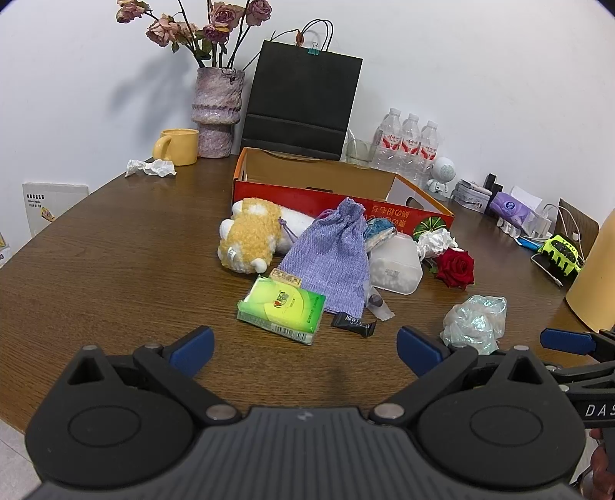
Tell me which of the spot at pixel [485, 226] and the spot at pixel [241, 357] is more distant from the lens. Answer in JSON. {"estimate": "spot at pixel [485, 226]"}
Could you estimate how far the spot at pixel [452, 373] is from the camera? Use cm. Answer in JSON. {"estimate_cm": 7.4}
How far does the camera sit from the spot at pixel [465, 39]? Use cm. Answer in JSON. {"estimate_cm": 60.4}
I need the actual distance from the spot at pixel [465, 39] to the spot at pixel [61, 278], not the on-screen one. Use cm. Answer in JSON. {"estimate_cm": 111.4}
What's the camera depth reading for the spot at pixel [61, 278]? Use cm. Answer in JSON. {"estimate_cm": 21.8}
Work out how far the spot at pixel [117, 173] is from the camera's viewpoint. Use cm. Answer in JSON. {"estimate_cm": 78.2}
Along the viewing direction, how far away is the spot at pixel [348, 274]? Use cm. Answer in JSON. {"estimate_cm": 30.2}
